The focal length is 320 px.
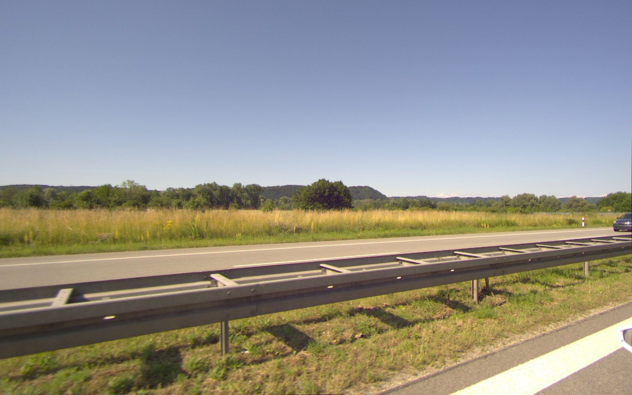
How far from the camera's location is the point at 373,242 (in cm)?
1439

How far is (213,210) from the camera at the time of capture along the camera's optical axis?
20.4m

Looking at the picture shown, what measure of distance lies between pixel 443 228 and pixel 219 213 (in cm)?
1534

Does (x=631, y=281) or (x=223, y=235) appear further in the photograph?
(x=223, y=235)

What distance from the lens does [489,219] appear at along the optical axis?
3231 centimetres

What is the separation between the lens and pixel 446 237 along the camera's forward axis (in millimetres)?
16892

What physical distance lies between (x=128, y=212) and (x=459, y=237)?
58.1ft

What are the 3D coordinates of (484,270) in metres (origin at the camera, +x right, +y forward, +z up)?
(2.44, 4.77, -0.99)

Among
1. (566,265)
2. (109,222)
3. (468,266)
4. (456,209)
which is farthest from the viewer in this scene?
(456,209)

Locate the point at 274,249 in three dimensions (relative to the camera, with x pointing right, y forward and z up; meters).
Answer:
(-1.59, 11.71, -1.71)

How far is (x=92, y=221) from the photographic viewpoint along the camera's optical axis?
1654 cm

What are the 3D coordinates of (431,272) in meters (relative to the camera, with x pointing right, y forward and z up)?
(1.47, 4.21, -0.91)

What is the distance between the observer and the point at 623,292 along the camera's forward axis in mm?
5385

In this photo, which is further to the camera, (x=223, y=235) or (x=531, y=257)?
(x=223, y=235)

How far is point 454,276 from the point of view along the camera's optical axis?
14.4 ft

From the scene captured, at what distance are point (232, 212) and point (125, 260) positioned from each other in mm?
12187

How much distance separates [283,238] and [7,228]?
12241 mm

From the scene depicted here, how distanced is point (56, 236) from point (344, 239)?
13.4m

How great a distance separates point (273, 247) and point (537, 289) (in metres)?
9.04

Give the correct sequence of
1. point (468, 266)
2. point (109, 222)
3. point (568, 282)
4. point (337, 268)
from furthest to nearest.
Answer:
1. point (109, 222)
2. point (568, 282)
3. point (468, 266)
4. point (337, 268)

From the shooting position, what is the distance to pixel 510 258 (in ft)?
17.3

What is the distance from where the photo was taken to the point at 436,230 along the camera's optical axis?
73.2ft

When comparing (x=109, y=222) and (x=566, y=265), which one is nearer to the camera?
(x=566, y=265)
